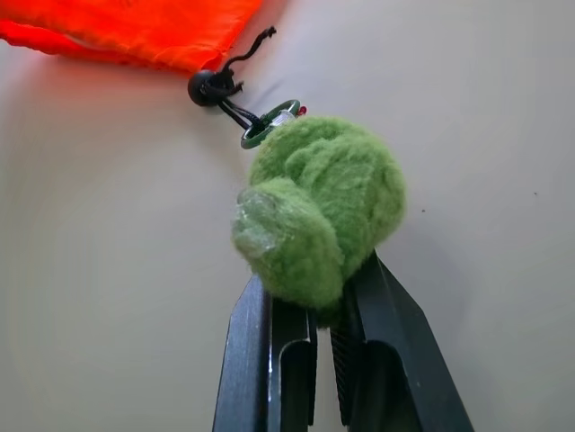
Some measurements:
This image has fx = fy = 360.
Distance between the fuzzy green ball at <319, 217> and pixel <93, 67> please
209 mm

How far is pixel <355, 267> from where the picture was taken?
70 mm

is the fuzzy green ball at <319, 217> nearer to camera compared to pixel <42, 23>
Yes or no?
yes

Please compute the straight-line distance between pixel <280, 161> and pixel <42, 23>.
201 mm

